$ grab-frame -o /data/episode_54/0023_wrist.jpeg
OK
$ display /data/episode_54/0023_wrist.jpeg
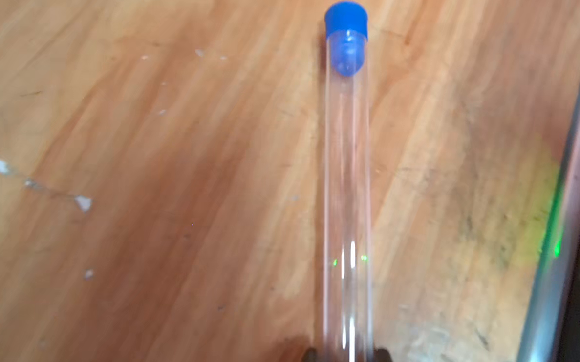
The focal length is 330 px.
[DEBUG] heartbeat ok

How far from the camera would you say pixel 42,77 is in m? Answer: 0.135 meters
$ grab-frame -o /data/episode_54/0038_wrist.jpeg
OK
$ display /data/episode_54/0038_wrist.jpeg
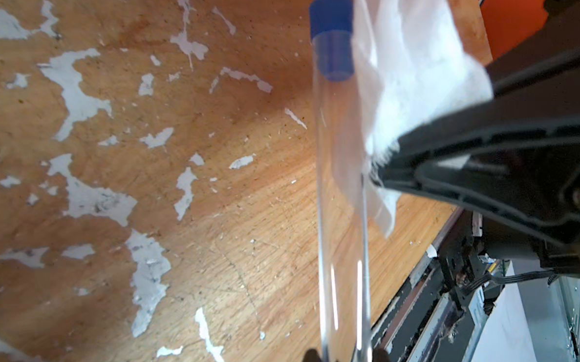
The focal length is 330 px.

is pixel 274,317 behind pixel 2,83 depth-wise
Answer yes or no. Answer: Yes
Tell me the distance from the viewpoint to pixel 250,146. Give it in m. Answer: 0.187 meters
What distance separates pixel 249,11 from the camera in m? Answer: 0.198 meters
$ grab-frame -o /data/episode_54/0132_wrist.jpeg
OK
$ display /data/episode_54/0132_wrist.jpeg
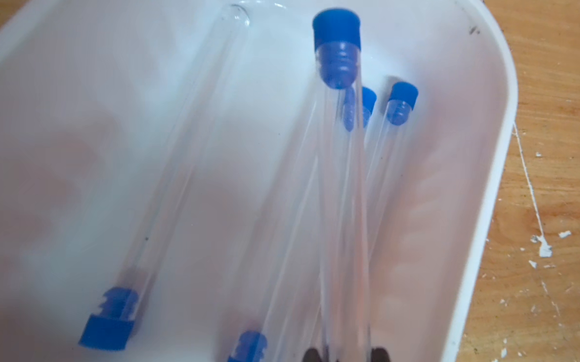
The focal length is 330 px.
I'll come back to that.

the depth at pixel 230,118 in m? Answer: 0.176 meters
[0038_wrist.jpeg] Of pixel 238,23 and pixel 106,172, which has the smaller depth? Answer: Pixel 106,172
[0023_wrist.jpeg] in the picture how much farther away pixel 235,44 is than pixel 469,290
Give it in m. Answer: 0.034 meters
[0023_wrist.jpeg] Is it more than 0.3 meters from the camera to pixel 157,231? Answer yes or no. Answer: No
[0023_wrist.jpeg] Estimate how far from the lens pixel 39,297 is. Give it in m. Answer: 0.113 meters
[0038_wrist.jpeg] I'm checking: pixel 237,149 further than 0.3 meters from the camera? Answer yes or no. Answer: No
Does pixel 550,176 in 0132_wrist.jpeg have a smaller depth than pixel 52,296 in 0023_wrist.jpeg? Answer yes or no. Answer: No
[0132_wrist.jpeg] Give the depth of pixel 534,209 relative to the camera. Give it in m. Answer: 0.188 meters
